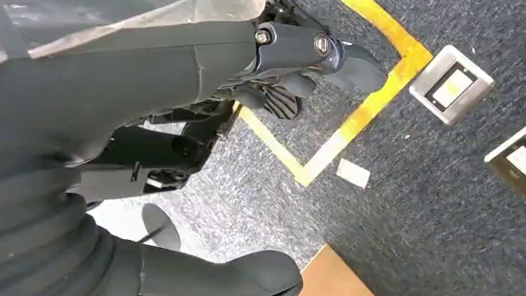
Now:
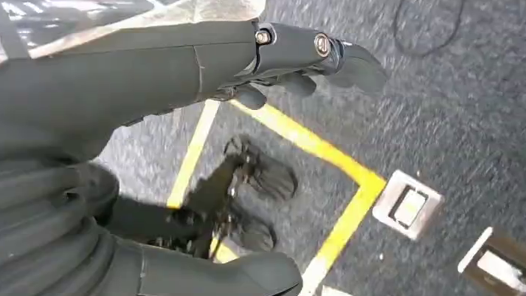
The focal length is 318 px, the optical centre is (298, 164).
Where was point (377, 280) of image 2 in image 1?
[397, 158]
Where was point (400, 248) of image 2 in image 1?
[429, 130]
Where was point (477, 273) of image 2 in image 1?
[504, 165]
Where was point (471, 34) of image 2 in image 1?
out of view
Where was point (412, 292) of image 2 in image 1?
[430, 175]
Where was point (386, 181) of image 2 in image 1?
[433, 55]
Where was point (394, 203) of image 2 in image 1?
[435, 82]
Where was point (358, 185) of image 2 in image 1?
[400, 56]
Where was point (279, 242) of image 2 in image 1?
[304, 109]
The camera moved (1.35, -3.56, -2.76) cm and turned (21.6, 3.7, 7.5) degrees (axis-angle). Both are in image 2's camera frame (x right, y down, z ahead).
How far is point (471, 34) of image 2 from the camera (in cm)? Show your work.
Match in image 1: out of view, so can't triangulate
Depth by eye ≈ 58.6 cm
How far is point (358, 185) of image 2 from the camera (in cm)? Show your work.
Match in image 1: (400, 56)
Lens distortion: small
Corrected for the turn = (400, 56) rotated by (-21.6, -3.7, -7.5) degrees = (366, 170)
Disparity in y = 170 − 185 = -15 px
Pixels from centre = 170 − 164 = 6 px
Depth = (focal length × move down − pixels from centre × move ahead) / disparity = (318 × (-3.56) − 6 × (-2.76)) / (-15) = (-1132.08 − (-16.56)) / (-15) = -1115.52 / (-15) = 74.4 cm
